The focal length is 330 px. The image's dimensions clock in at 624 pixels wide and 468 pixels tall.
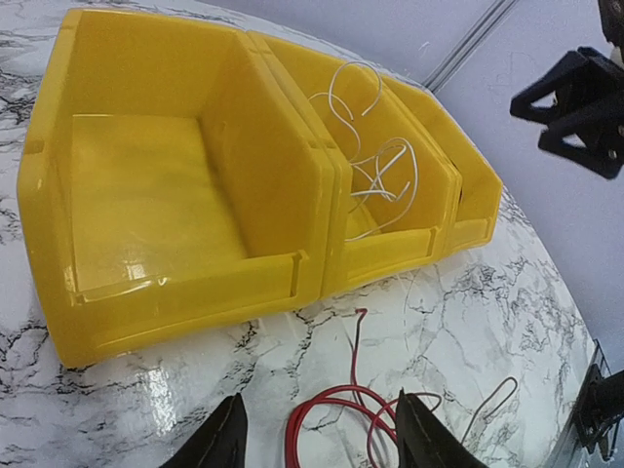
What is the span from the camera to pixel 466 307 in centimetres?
27.9

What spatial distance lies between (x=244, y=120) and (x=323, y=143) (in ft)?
0.197

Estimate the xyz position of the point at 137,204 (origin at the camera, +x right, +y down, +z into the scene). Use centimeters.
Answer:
(-10.2, -2.1, 16.7)

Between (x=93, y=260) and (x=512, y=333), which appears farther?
(x=512, y=333)

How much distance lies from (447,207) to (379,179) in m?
0.059

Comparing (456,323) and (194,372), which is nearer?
(194,372)

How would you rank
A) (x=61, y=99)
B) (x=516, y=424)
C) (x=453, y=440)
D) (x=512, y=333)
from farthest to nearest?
(x=512, y=333) > (x=516, y=424) > (x=61, y=99) > (x=453, y=440)

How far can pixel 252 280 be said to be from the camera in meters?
0.135

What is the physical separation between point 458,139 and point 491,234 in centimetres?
10.6

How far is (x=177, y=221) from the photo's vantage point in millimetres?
175

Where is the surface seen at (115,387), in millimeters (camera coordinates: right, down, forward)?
(-88, 64, 114)

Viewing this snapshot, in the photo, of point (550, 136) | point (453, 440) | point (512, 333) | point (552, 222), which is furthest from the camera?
point (552, 222)

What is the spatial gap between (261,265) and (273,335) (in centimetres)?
5.3

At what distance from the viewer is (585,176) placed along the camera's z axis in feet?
1.644

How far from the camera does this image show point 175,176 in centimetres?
19.1

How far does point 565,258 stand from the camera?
1.775 ft

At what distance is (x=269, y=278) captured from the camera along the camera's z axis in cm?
14.0

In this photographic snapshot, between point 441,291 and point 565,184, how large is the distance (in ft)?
1.662

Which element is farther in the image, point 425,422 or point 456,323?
point 456,323

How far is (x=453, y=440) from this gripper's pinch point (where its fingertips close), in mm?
43

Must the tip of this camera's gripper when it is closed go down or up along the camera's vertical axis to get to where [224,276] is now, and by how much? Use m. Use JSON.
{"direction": "up", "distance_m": 0.039}

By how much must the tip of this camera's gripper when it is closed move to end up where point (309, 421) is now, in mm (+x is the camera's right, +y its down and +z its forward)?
(-5, 39, 58)

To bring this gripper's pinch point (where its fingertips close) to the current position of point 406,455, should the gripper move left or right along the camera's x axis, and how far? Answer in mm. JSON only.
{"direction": "right", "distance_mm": 25}

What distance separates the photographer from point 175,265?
0.159 metres

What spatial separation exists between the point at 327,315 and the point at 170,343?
0.094 meters

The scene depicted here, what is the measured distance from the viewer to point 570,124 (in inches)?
6.33

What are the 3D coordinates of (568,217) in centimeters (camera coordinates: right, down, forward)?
(51.0, -4.6, 53.5)
